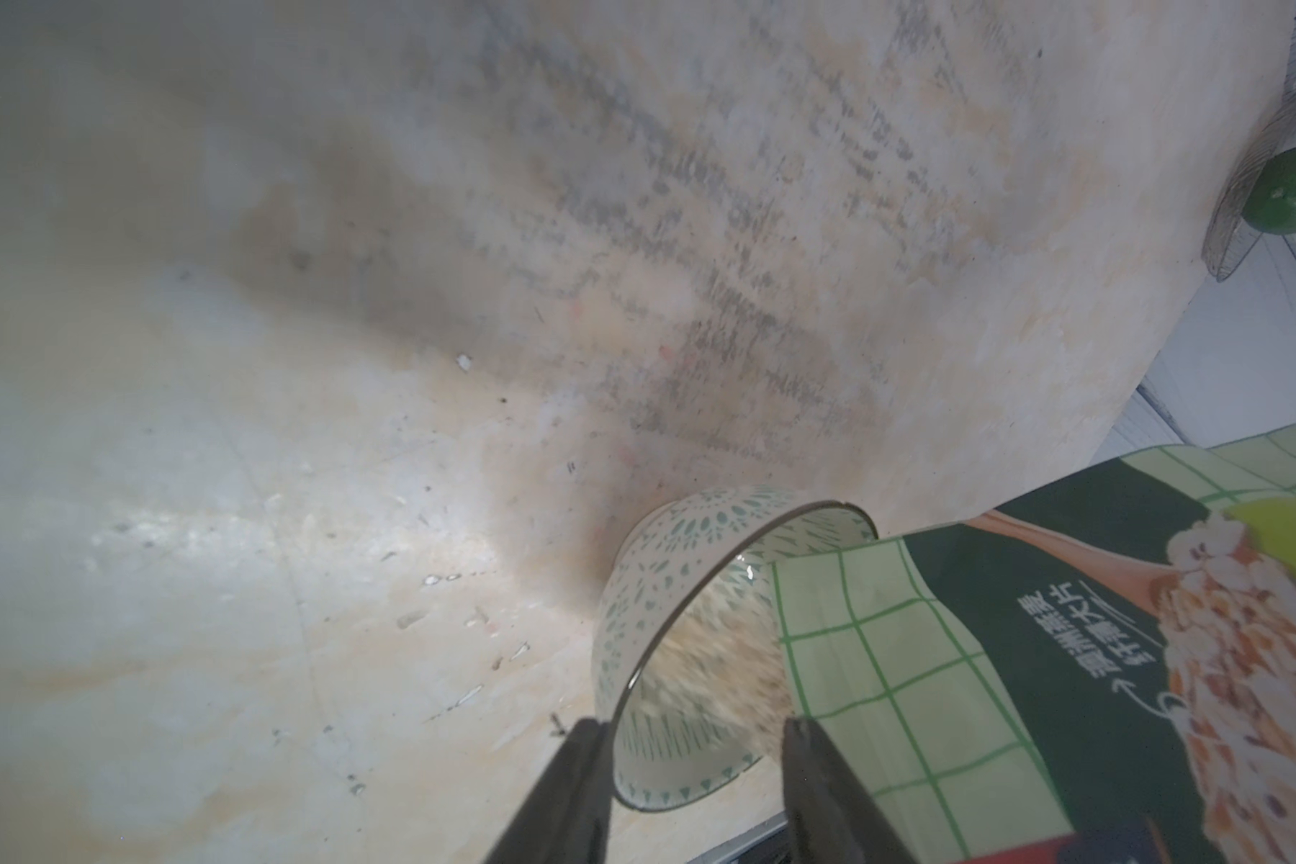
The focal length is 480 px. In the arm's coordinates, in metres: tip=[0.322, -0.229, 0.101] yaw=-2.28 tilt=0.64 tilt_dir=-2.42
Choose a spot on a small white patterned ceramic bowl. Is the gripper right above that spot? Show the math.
Small white patterned ceramic bowl: at (654, 757)
Spot straight below the gripper: (522, 505)
Gap right in the picture ≈ 0.016 m
Gap up in the picture ≈ -0.083 m
Picture right, in the arm's axes = (cos(yaw), sin(yaw)) = (cos(-2.28), sin(-2.28)) = (-0.651, -0.759)
Picture up, in the arm's axes = (-sin(yaw), cos(yaw)) = (0.759, -0.651)
Move = gap right · picture right + gap up · picture up = 0.016 · (-0.651, -0.759) + (-0.083) · (0.759, -0.651) = (-0.073, 0.042) m
New position = tip + move = (0.322, -0.229) + (-0.073, 0.042) = (0.249, -0.187) m
Distance to move = √((-0.073)² + 0.042²) = 0.084 m
Lined up (within 0.02 m)? 0.084 ≥ 0.02, so no
